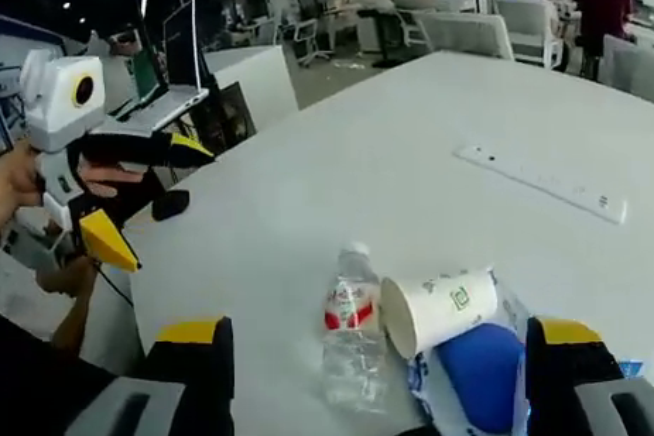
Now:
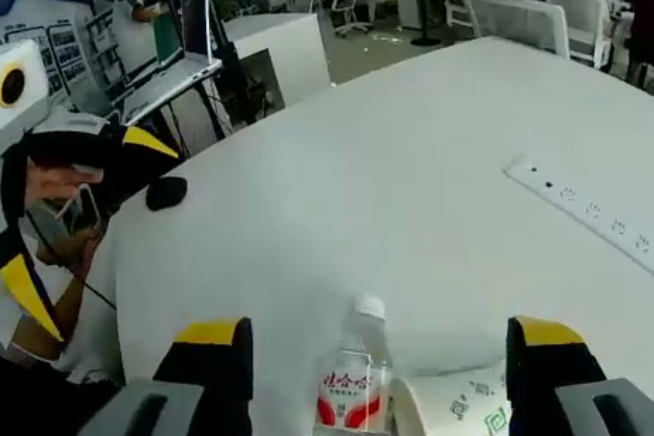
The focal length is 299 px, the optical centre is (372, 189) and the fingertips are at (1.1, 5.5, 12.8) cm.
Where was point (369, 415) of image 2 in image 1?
[365, 316]
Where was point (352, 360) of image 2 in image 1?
[347, 282]
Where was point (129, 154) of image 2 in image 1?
[172, 156]
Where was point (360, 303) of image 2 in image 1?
[347, 247]
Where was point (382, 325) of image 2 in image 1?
[366, 261]
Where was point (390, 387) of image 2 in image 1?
[379, 294]
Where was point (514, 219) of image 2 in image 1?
[464, 185]
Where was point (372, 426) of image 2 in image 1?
[369, 326]
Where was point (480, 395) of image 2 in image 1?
[444, 279]
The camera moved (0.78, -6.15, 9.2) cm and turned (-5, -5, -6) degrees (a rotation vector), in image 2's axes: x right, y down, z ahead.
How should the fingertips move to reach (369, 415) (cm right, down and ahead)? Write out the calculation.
In image 1: (365, 316)
Lens distortion: too large to triangulate
Depth ~ 15.5 cm
Right of the camera ~ -0.2 cm
Down from the camera ~ 14.9 cm
From the fingertips = (right, down, depth) - fingertips = (-0.2, 14.9, 15.5) - (1.1, 5.5, 12.8) = (-1.3, 9.4, 2.7) cm
Between the fingers? no
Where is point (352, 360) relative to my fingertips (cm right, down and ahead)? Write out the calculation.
In image 1: (347, 282)
Lens distortion: too large to triangulate
Depth ~ 19.1 cm
Right of the camera ~ -1.5 cm
Down from the camera ~ 12.5 cm
From the fingertips = (right, down, depth) - fingertips = (-1.5, 12.5, 19.1) - (1.1, 5.5, 12.8) = (-2.6, 7.0, 6.3) cm
Between the fingers? no
